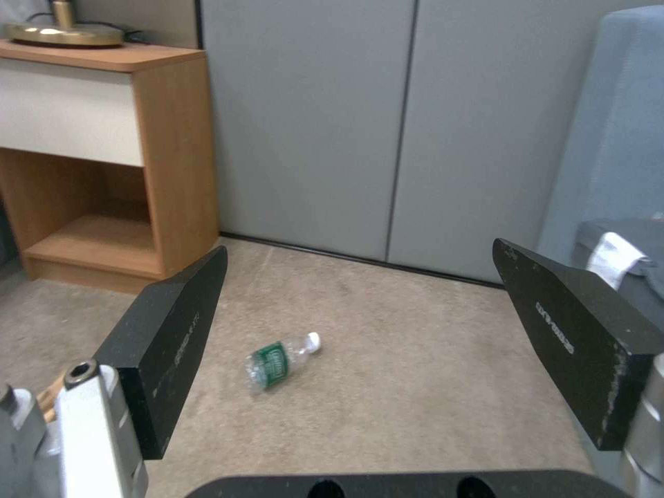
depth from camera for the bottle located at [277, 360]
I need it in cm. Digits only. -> 67.6
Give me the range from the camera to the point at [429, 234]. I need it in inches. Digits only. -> 38.7
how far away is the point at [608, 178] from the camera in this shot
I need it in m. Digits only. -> 0.677
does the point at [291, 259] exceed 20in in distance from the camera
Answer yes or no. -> yes
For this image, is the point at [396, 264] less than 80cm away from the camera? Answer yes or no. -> no
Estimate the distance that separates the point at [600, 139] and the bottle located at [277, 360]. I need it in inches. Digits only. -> 28.8
